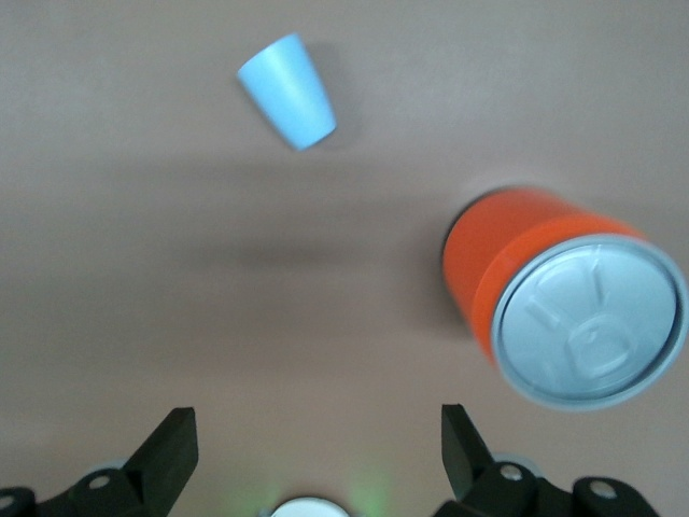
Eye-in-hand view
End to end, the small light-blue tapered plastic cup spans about 106 mm.
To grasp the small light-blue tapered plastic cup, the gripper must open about 72 mm.
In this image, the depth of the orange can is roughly 346 mm.
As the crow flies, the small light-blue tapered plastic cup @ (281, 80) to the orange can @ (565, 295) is 341 mm.
